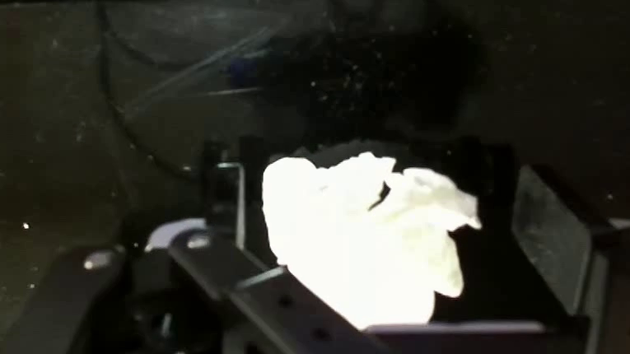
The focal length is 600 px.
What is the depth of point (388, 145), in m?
0.19
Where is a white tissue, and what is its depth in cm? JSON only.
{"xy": [371, 257], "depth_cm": 19.4}
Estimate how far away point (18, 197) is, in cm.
20.1
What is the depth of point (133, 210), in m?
0.20
